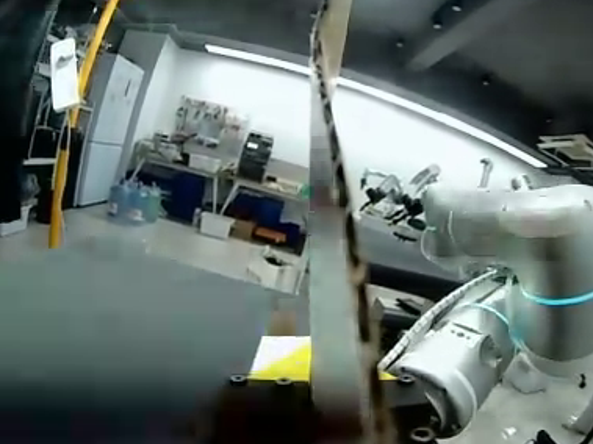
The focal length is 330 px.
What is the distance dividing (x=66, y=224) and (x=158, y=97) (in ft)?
8.519

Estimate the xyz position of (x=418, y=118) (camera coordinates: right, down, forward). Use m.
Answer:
(1.836, -1.603, 4.626)

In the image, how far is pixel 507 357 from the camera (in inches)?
10.33

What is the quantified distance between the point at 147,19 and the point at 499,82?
543.5 cm

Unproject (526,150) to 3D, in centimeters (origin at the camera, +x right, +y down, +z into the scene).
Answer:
(383.8, -123.3, 449.7)

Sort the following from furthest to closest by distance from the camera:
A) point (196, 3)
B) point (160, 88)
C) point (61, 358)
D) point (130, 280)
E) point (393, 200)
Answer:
1. point (160, 88)
2. point (196, 3)
3. point (393, 200)
4. point (130, 280)
5. point (61, 358)

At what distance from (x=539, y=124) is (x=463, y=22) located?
319.2cm

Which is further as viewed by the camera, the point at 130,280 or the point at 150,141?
the point at 150,141

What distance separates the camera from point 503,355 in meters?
0.257

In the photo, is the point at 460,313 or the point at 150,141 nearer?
the point at 460,313

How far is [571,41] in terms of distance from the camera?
7.075 feet

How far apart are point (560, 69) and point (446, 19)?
5.500 ft

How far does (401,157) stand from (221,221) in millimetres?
2722

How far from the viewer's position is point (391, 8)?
3.183m

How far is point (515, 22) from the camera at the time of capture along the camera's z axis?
7.974 feet

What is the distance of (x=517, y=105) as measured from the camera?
438.6 centimetres

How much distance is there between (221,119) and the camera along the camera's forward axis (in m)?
4.649

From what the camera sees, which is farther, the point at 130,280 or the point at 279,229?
the point at 279,229

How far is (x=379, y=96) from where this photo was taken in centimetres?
458.3

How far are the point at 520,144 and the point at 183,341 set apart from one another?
226.64 inches

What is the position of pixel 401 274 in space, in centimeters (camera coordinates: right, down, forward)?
(44.1, 22.2, 133.5)

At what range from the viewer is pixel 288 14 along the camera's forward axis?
398.1 centimetres

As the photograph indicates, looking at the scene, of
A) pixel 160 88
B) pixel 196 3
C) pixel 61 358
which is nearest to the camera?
pixel 61 358
